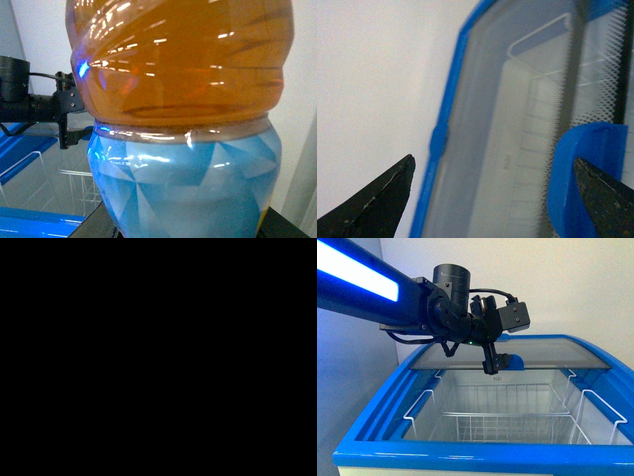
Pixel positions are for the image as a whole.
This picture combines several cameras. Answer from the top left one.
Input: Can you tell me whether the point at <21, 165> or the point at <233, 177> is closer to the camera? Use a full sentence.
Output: Of the point at <21, 165> and the point at <233, 177>, the camera is closer to the point at <233, 177>.
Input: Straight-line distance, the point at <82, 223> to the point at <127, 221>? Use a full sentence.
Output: The point at <82, 223> and the point at <127, 221> sit about 1.5 centimeters from each other.
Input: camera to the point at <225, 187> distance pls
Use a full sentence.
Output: Looking through the camera, the point at <225, 187> is about 7.1 centimeters away.
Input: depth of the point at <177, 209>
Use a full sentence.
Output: The range from the camera to the point at <177, 209> is 6.6 centimeters.
